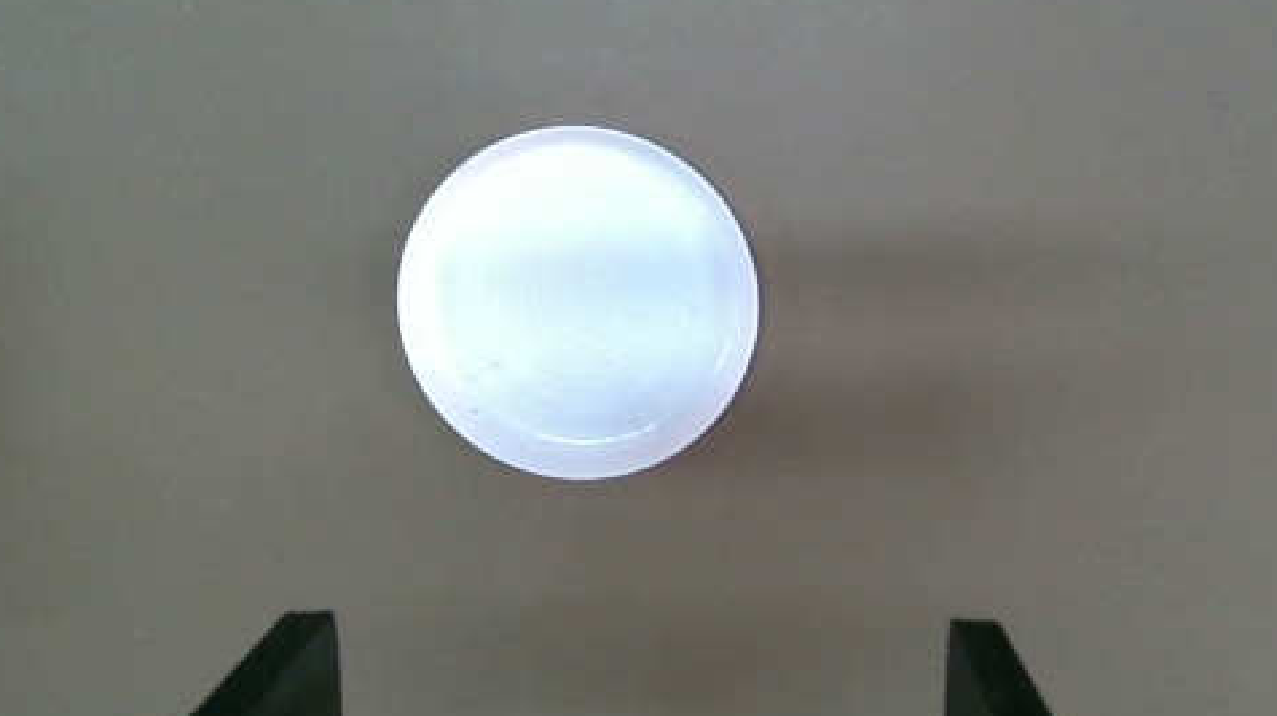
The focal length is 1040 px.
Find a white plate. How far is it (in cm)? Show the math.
Location: (580, 296)
Opposite edges: (451, 176), (703, 428)
Span in pixels = sqrt((703 - 451)^2 + (428 - 176)^2) = 356 px
Real span ≈ 18.3 cm
Depth = focal length * real span / span in pixels = 1040 * 18.3 / 356 = 53.5 cm
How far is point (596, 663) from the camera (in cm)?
58.5
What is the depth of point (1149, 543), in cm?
57.1
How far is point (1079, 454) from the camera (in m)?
0.563
